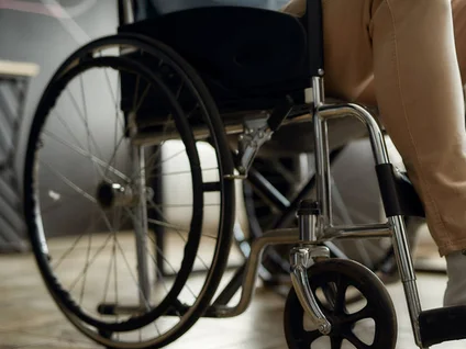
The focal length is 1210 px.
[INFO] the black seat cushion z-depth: 2.18 m
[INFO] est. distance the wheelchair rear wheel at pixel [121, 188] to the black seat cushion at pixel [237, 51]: 0.39 m
